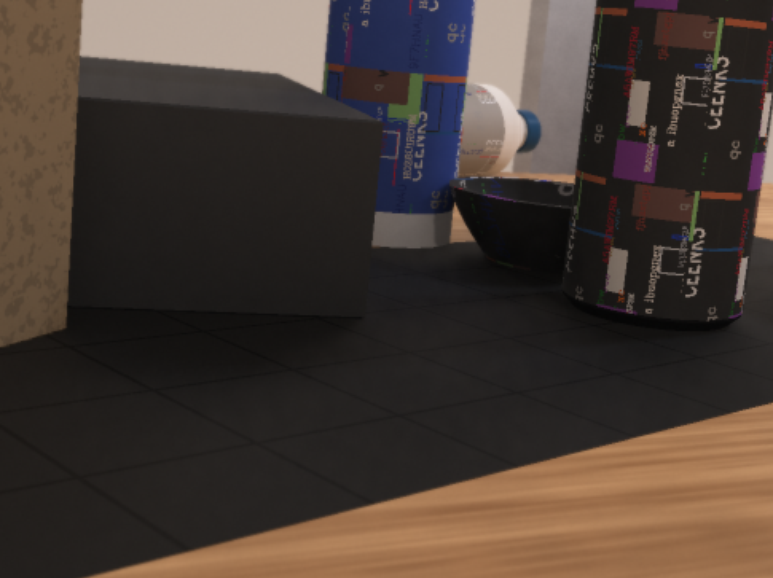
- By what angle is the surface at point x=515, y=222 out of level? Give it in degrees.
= 61
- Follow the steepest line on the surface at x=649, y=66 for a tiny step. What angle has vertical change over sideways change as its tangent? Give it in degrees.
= 90
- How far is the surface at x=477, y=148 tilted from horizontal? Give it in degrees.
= 76
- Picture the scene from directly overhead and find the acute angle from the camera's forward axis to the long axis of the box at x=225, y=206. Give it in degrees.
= 13
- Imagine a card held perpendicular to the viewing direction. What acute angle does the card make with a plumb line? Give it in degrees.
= 12
